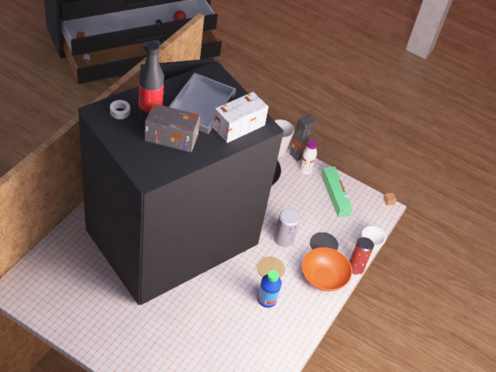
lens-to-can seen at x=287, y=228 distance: 2.33 m
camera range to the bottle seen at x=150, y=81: 1.88 m
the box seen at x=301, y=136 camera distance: 2.57 m
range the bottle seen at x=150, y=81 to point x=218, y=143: 0.24 m
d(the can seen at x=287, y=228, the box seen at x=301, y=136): 0.38 m
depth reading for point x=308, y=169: 2.60 m
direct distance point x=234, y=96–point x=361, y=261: 0.65 m
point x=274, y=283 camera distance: 2.18 m
